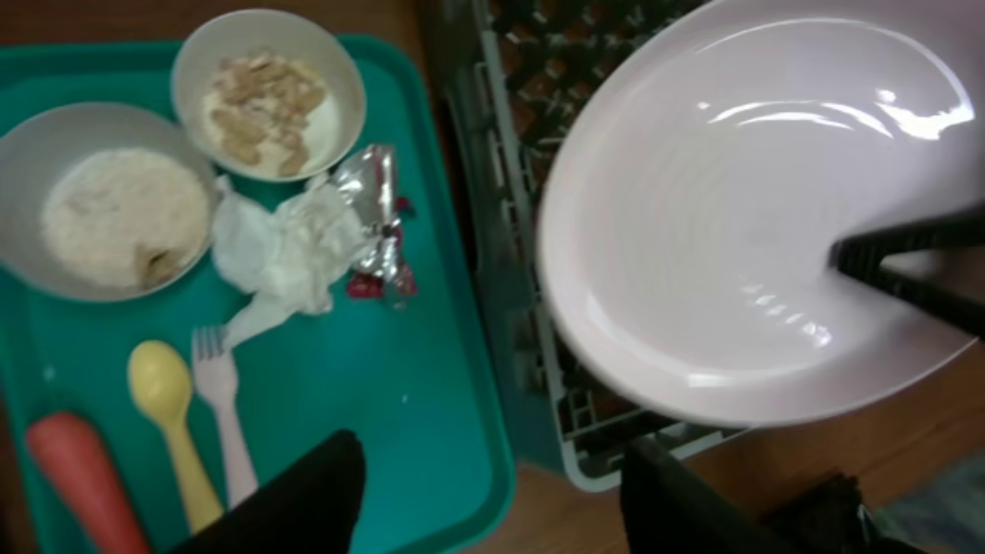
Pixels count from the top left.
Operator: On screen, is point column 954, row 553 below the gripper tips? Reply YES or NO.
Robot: YES.
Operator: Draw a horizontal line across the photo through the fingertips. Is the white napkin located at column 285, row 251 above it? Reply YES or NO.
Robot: YES.
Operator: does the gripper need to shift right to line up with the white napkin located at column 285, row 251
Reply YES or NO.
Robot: NO.
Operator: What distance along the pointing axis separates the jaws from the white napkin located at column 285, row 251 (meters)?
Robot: 0.248
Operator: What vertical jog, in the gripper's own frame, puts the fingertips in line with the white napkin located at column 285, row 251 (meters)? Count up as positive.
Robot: -0.063
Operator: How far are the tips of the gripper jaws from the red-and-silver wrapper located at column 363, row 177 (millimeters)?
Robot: 305
